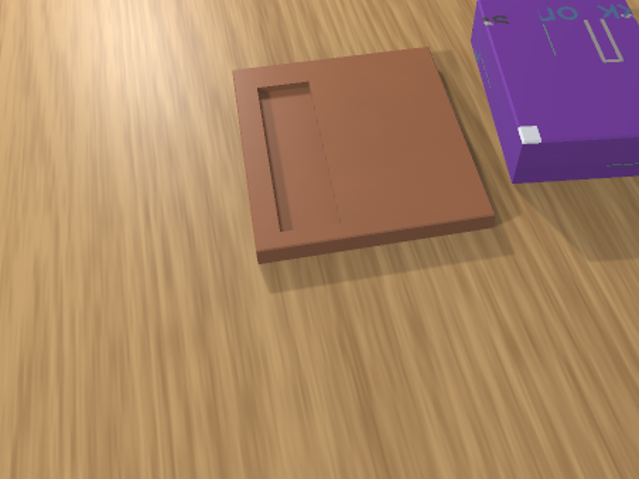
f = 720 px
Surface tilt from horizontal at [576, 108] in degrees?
0
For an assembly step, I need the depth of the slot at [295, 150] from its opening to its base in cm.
0.3
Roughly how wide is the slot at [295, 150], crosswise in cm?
2.2
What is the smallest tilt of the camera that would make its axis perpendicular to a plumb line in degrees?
54
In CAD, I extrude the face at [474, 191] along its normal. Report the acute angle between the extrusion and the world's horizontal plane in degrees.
90
